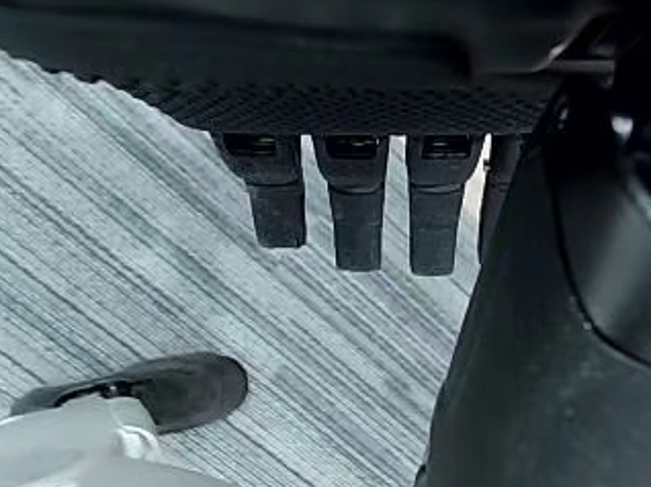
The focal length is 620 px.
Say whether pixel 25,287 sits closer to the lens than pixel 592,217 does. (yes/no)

no

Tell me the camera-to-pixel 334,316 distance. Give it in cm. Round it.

60

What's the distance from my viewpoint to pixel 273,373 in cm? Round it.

58

